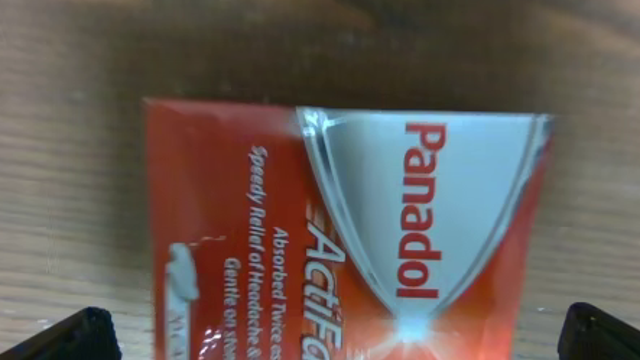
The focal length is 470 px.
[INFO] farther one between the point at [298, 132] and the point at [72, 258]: The point at [72, 258]
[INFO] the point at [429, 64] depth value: 12.6 centimetres
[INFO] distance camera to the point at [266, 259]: 10.0 centimetres
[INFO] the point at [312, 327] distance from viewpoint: 10.2 centimetres
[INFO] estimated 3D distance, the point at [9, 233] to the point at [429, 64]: 12.7 centimetres
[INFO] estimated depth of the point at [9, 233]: 13.4 centimetres
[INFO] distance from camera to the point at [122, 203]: 13.3 centimetres
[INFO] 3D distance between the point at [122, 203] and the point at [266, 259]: 5.6 centimetres
